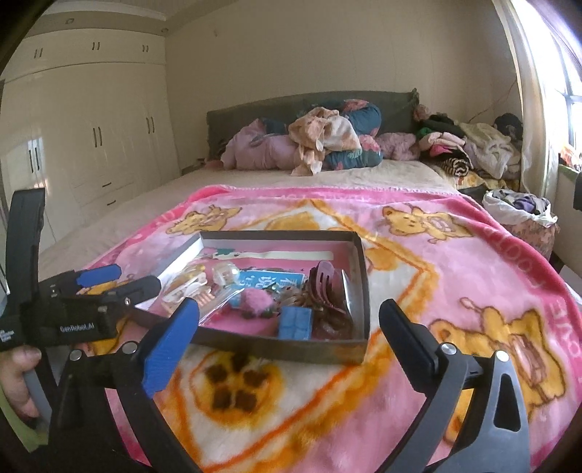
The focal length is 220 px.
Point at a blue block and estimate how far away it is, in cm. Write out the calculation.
Location: (295, 321)
Opposite edges: (279, 322), (312, 324)
Size in pixels = √((312 - 279)² + (324 - 322)²) = 33 px
Physical size ≈ 3.1 cm
Distance from the camera = focal length · physical size / size in pixels = 220 · 3.1 / 33 = 20.7 cm
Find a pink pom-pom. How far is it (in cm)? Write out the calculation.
Location: (255, 301)
Opposite edges: (240, 300), (272, 305)
Size in pixels = √((272 - 240)² + (305 - 300)²) = 32 px
Physical size ≈ 3.7 cm
Distance from the camera = focal length · physical size / size in pixels = 220 · 3.7 / 32 = 25.4 cm
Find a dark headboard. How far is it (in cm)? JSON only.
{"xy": [397, 106], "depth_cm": 155.4}
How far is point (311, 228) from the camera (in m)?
0.475
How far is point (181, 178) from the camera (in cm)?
159.6
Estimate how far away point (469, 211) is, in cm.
44.7
